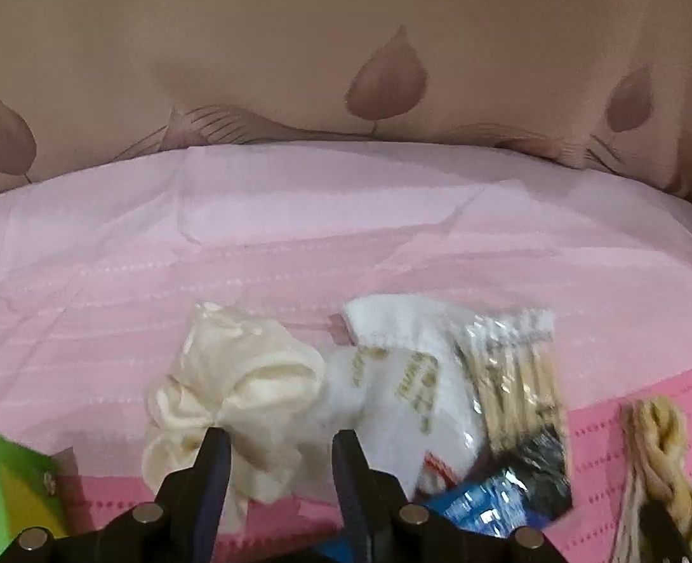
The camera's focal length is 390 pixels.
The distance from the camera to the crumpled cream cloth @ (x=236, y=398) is 11 cm.
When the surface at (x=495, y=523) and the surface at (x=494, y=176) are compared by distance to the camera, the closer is the surface at (x=495, y=523).
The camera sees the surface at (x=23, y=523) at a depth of 8 cm.
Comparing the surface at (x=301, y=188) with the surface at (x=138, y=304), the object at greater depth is the surface at (x=301, y=188).
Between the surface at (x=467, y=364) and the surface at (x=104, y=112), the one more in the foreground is the surface at (x=467, y=364).
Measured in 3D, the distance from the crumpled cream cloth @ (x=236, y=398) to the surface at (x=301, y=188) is 16 cm.
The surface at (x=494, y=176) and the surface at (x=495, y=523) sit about 24 cm from each other.
